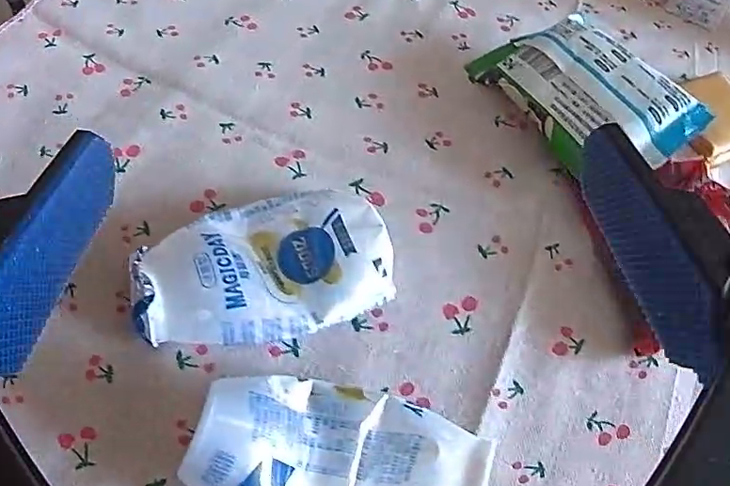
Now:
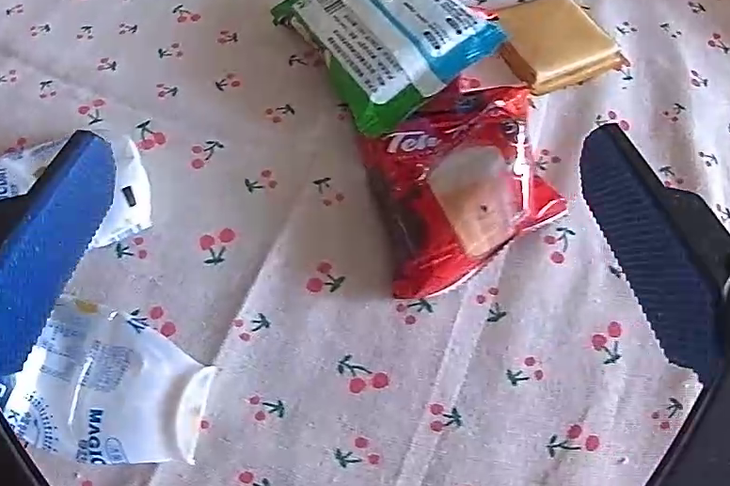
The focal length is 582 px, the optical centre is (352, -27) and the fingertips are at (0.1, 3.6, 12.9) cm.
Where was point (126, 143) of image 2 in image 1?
[363, 209]
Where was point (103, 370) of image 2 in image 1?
[387, 461]
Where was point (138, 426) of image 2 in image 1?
out of view
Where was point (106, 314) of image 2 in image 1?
[375, 399]
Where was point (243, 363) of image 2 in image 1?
[502, 430]
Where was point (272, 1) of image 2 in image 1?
[463, 56]
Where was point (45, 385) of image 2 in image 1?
[313, 484]
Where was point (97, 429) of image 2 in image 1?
out of view
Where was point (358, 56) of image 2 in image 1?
[586, 125]
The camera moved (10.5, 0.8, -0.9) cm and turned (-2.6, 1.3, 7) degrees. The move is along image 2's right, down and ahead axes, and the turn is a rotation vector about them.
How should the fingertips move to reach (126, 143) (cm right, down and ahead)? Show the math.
Match in image 1: (363, 209)
Lens distortion: too large to triangulate
Depth ≈ 22.0 cm
Right of the camera ≈ -9.3 cm
Down from the camera ≈ 7.0 cm
From the fingertips = (right, down, depth) − fingertips = (-9.3, 7.0, 22.0) − (0.1, 3.6, 12.9) = (-9.4, 3.4, 9.1) cm
If I closed now, would that point be between the fingertips? no
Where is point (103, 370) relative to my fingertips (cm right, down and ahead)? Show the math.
Match in image 1: (387, 461)
Lens distortion: too large to triangulate
Depth ≈ 14.3 cm
Right of the camera ≈ -8.1 cm
Down from the camera ≈ 12.9 cm
From the fingertips = (right, down, depth) − fingertips = (-8.1, 12.9, 14.3) − (0.1, 3.6, 12.9) = (-8.2, 9.3, 1.4) cm
If I closed now, would that point be between the fingertips? no
